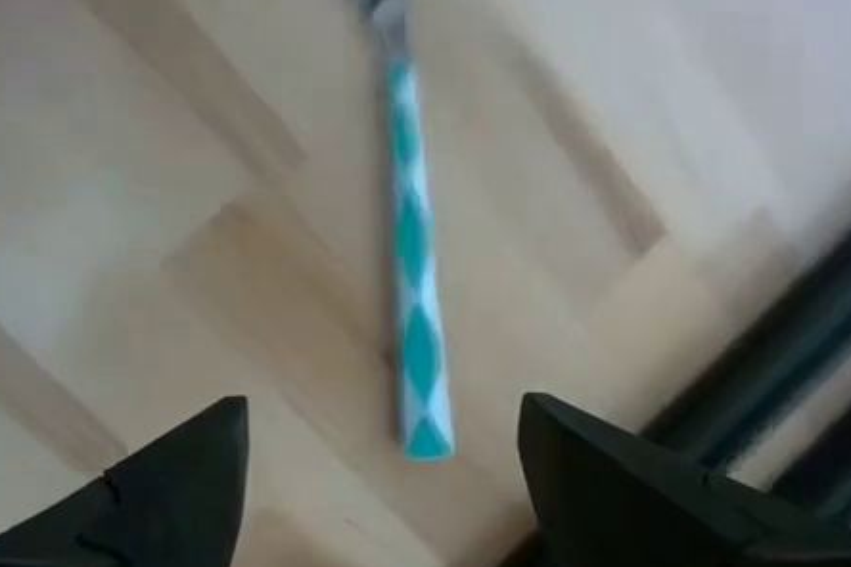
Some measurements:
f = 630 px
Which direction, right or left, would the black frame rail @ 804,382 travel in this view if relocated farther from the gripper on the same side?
right

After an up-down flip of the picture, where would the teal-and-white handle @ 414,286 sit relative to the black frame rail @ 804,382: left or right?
left

